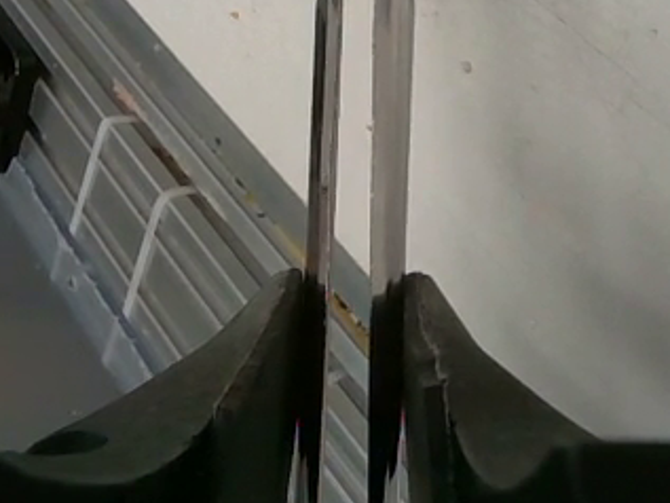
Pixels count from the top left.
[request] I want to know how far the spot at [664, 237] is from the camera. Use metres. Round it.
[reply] In camera coordinates, the spot at [664, 237] has a depth of 0.18 m.
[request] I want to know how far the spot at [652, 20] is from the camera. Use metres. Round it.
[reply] In camera coordinates, the spot at [652, 20] has a depth of 0.17 m.
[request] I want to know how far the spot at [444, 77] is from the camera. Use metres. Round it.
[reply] In camera coordinates, the spot at [444, 77] has a depth of 0.21 m.
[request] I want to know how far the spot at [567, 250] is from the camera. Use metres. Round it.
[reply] In camera coordinates, the spot at [567, 250] has a depth of 0.19 m.
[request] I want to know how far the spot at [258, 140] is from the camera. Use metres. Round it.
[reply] In camera coordinates, the spot at [258, 140] has a depth of 0.27 m.
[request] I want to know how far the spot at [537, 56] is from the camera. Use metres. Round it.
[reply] In camera coordinates, the spot at [537, 56] has a depth of 0.19 m.
